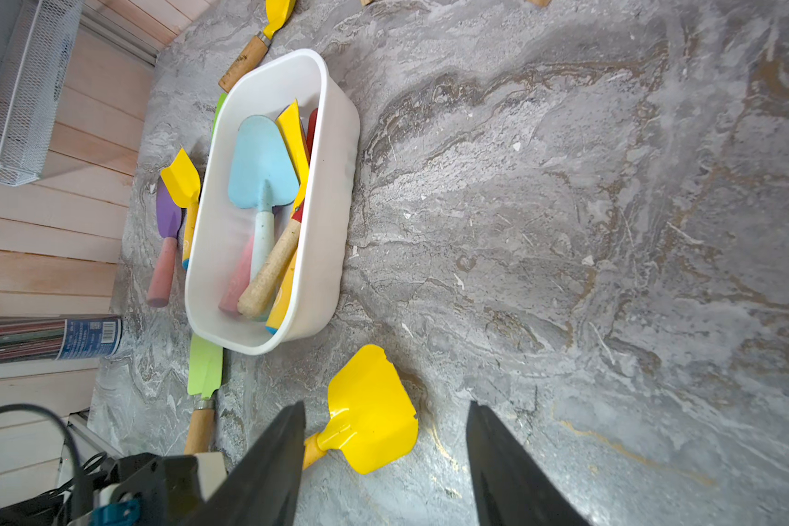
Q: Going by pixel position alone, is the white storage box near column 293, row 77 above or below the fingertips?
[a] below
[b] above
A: b
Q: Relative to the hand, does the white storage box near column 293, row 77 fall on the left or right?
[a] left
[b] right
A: a
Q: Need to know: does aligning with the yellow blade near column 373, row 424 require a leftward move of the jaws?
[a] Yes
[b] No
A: a
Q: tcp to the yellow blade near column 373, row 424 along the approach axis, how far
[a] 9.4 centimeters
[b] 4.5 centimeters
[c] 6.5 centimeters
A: a
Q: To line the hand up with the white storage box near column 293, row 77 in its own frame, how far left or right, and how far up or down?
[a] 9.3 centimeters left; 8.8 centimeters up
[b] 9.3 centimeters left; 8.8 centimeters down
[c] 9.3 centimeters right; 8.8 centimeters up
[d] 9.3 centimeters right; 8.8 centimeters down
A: a
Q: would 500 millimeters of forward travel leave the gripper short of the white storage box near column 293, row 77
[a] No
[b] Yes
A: a
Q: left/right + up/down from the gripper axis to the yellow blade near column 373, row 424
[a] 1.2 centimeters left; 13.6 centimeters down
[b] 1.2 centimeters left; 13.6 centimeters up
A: a
